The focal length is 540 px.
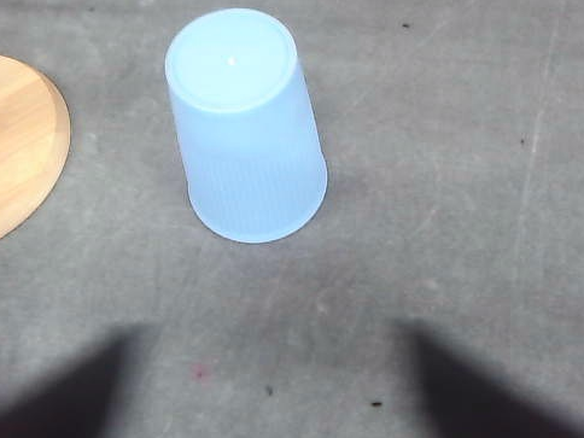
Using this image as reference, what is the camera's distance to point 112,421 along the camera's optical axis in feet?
0.320

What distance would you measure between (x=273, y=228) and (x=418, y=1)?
200 millimetres

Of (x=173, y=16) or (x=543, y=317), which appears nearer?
(x=543, y=317)

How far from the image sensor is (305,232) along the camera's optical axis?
1.028 ft

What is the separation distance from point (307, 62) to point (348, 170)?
0.087 metres

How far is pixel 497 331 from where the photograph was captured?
0.937ft

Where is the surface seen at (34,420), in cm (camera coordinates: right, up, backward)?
(-3.8, -3.0, -8.1)

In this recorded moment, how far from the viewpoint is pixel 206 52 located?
0.232 metres

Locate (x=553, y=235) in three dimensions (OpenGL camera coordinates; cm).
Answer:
(14.2, -0.9, -30.6)

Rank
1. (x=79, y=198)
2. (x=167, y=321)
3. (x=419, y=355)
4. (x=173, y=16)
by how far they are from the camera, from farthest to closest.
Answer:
(x=173, y=16) > (x=79, y=198) > (x=167, y=321) > (x=419, y=355)

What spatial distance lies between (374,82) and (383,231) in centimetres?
10.5

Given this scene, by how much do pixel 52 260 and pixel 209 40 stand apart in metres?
0.164

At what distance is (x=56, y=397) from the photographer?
3.48 inches

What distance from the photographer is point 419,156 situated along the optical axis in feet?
1.083

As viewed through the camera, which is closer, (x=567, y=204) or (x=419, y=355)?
(x=419, y=355)

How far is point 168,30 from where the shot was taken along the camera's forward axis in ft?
1.252

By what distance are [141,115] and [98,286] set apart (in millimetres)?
117

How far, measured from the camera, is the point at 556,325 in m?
0.286

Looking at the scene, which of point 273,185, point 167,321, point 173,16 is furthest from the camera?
point 173,16

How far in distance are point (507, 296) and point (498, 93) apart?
0.132m

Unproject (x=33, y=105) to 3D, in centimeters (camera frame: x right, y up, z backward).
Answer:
(-16.6, 7.3, -34.4)

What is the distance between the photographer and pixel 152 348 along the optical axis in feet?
0.947
